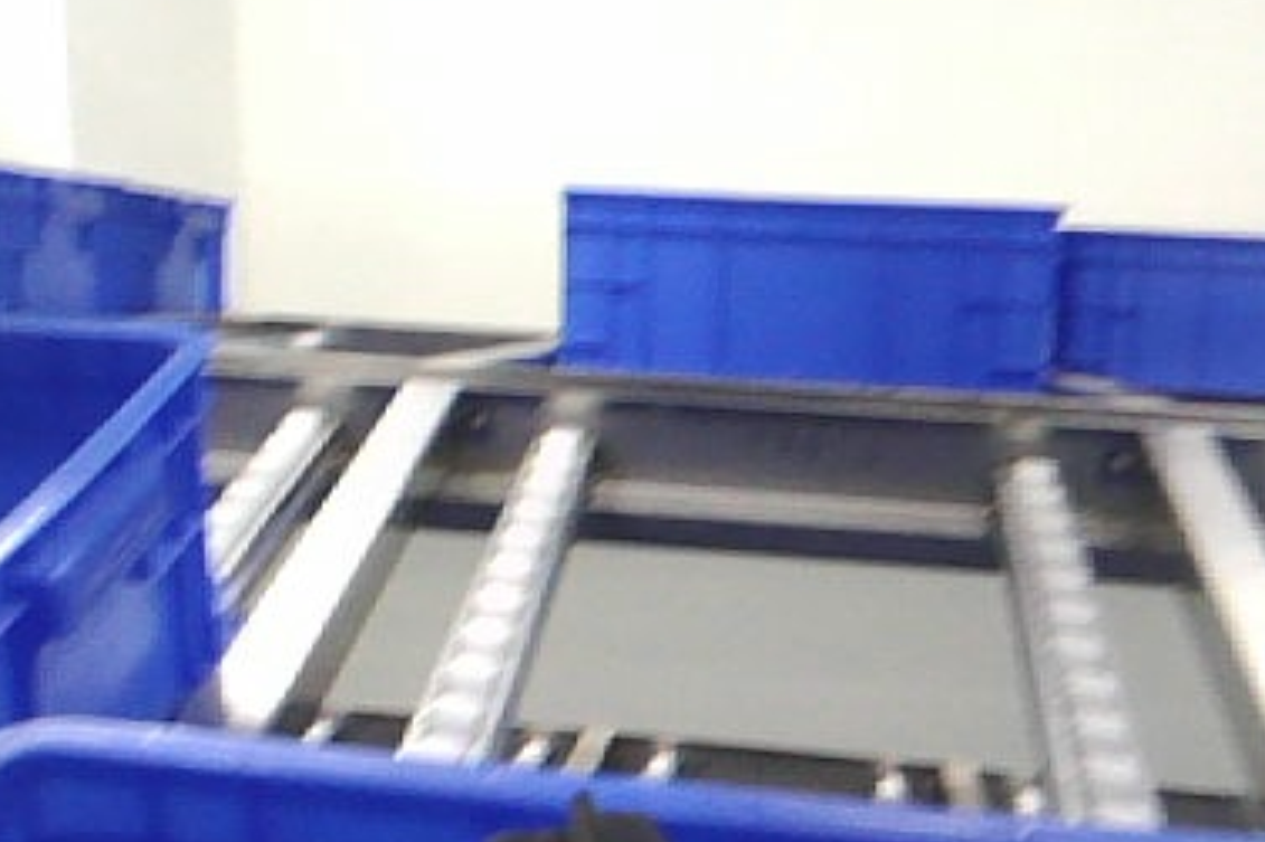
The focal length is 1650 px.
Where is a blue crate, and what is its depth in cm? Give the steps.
Pixel: (860, 293)
Edge pixels: (569, 282), (1056, 301)
Size in pixels = √((1056 − 569)² + (301 − 282)²) = 487 px
Physical size ≈ 42.9 cm
Depth = focal length × physical size / size in pixels = 1650 × 42.9 / 487 = 145.3 cm
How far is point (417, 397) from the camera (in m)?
1.106
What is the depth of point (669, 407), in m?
1.116
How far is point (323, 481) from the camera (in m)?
1.080
